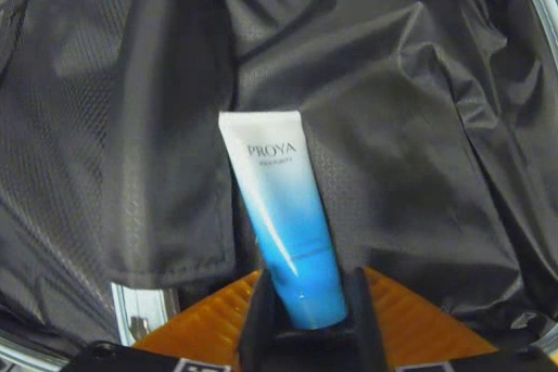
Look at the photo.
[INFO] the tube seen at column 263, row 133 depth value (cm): 17.2
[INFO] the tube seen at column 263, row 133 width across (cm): 3.6
